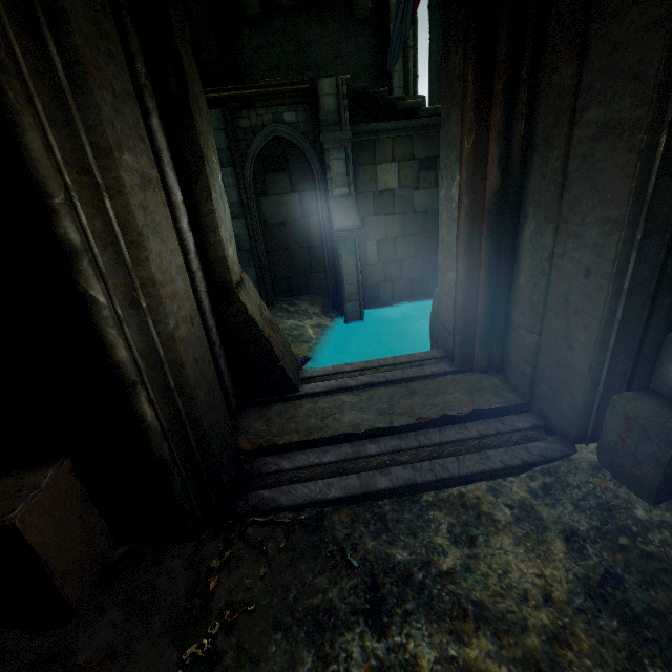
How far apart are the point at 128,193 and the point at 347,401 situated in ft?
7.65

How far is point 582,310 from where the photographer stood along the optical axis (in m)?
2.15

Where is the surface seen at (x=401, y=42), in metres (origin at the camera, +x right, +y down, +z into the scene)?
(1.28, -5.73, 6.56)

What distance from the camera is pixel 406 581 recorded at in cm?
177

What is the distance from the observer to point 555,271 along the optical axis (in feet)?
7.62

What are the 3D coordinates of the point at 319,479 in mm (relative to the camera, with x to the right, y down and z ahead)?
(-117, 1033, 2422)

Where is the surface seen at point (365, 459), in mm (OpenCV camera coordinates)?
(227, 936, 2549)

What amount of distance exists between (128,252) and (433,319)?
4484mm

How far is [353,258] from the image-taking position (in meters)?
9.19

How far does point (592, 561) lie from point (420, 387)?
1.71m

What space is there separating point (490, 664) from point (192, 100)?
3.69 m

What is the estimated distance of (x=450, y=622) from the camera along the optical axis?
1.58 meters

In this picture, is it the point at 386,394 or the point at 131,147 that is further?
the point at 386,394

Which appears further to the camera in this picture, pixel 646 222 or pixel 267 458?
pixel 267 458

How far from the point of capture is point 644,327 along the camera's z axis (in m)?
1.92

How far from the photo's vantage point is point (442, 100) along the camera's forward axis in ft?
10.1

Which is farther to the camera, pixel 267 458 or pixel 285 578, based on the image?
pixel 267 458

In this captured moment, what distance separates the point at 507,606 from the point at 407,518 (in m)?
0.65

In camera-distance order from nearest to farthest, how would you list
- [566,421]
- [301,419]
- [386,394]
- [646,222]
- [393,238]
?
[646,222], [566,421], [301,419], [386,394], [393,238]

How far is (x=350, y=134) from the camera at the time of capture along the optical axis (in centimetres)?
830

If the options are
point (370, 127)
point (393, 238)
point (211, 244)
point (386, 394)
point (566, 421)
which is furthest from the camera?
point (393, 238)

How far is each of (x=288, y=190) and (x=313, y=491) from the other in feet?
29.2

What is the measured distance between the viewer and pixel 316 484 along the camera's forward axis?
7.65ft
